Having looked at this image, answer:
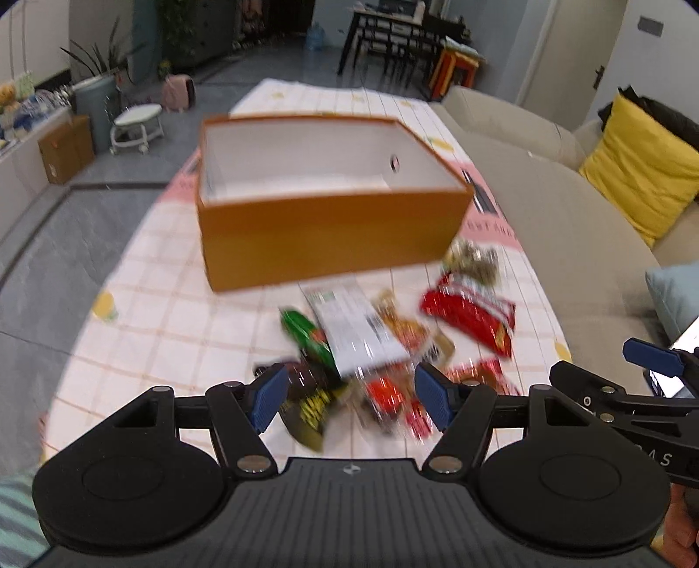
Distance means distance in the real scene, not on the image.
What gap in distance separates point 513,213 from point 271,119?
48.5 cm

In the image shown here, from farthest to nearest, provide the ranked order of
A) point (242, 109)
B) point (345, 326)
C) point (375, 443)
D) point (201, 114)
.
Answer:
point (201, 114), point (242, 109), point (345, 326), point (375, 443)

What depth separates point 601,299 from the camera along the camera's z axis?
0.478 meters

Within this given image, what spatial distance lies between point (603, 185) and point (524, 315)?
0.876 m

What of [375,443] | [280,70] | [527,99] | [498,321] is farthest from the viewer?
[280,70]

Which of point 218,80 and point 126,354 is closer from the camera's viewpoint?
point 126,354

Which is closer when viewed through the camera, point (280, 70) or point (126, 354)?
point (126, 354)

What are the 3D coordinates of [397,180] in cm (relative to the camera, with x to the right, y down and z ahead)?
(7.5, -18.2, 50.5)

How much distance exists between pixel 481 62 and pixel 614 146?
2.184 metres

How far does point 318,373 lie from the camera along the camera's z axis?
0.264 m

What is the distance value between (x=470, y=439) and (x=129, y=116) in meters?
1.792

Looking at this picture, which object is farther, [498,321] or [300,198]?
[498,321]

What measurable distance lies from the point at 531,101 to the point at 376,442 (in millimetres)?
2924

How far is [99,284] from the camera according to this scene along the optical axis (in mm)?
753

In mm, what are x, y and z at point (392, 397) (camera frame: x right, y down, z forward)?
(33, 83, 248)

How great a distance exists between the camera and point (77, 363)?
0.240 meters

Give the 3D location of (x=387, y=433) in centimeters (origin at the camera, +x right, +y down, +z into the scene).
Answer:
(3.2, 12.5, 27.1)

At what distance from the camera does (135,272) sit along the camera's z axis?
32.9 cm

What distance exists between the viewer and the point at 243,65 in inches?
105.16

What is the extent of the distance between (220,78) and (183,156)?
1.629 m

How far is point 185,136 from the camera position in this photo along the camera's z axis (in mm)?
1403

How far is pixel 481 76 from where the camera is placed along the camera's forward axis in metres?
2.277

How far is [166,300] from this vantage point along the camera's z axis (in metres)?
0.314
